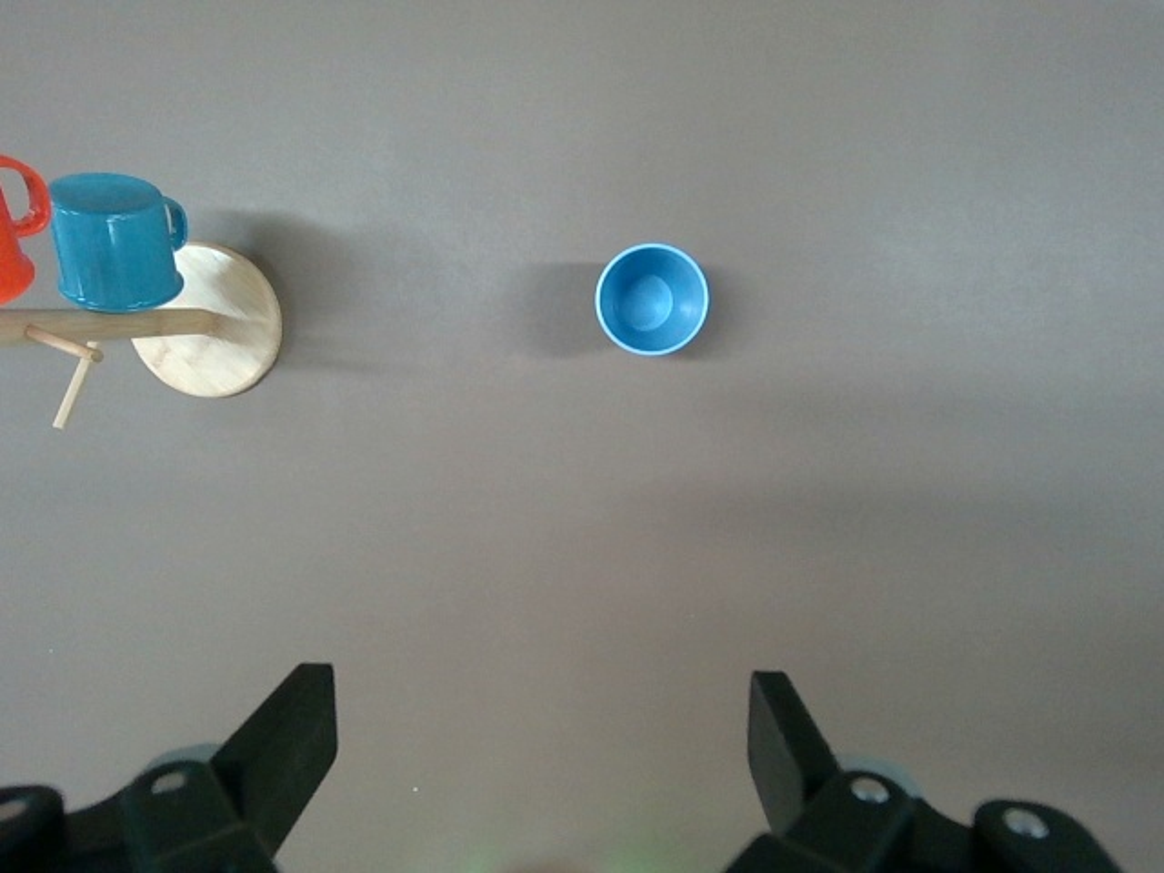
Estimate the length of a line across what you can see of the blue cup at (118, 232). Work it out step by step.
True size ≈ 8.9 cm
Edge pixels: (118, 175), (118, 311)
Size in the image = 311 - 175 = 136 px
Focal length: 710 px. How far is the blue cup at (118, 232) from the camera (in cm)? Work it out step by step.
Depth = focal length × true size / size in the image = 710 × 8.9 / 136 = 46.5 cm
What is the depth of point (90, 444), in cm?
62.5
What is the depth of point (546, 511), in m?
0.628
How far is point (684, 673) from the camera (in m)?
0.655
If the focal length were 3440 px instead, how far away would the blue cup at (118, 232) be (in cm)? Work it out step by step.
Depth = focal length × true size / size in the image = 3440 × 8.9 / 136 = 225.1 cm
